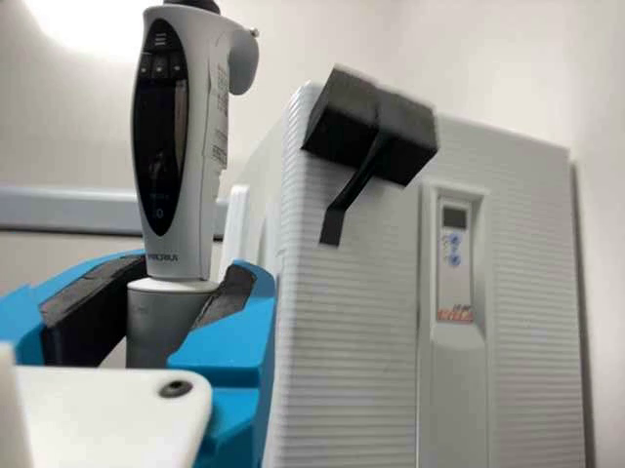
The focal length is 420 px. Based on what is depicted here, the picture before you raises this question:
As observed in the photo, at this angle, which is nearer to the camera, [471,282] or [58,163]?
[471,282]

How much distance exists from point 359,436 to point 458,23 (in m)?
0.737

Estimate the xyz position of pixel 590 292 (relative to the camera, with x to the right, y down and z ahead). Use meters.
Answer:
(0.293, 0.062, 0.455)

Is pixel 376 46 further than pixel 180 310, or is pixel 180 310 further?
pixel 376 46

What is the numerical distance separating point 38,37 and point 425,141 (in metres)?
1.189

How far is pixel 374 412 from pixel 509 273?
7.68 inches

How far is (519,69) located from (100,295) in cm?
66.1

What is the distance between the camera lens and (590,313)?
45.3cm

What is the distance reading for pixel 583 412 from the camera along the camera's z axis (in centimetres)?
44.6

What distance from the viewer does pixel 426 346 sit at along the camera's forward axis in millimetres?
384

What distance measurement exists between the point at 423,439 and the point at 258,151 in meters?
0.380

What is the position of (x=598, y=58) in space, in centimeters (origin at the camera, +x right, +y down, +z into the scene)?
(32.0, -19.7, 48.2)

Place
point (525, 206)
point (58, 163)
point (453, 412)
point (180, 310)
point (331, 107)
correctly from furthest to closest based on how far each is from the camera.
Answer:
point (58, 163), point (525, 206), point (453, 412), point (331, 107), point (180, 310)

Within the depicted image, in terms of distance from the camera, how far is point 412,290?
1.282 ft

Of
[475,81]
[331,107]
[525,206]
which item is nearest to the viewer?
[331,107]

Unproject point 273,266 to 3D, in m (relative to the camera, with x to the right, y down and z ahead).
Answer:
(-0.036, 0.030, 0.400)

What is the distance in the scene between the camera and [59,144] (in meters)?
1.063

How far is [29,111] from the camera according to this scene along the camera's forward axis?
1.081 metres

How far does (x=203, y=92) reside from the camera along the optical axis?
11.4 centimetres

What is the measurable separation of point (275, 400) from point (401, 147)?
0.747 ft

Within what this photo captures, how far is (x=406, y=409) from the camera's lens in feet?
1.218

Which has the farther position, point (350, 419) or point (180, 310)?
point (350, 419)

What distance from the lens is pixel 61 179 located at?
1.047 metres
